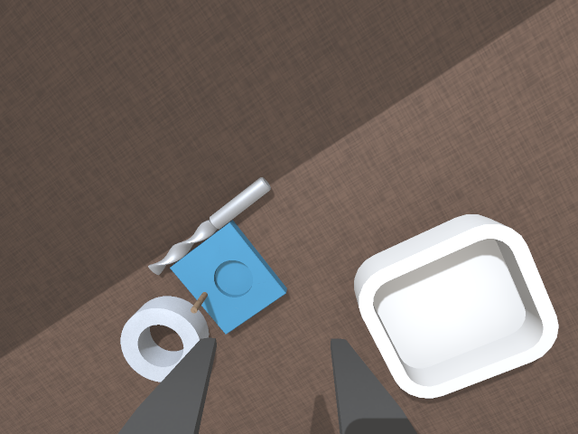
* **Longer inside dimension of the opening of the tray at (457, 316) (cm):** 8.6
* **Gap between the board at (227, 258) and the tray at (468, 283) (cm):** 4.6
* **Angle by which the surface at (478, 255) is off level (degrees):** 0
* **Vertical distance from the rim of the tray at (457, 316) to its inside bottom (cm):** 1.9
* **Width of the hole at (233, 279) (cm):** 2.7
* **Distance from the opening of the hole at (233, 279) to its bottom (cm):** 0.4
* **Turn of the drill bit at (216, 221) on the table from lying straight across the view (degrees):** 38
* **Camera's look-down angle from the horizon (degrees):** 77
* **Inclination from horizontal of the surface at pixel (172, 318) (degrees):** 0
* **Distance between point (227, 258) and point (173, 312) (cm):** 5.1
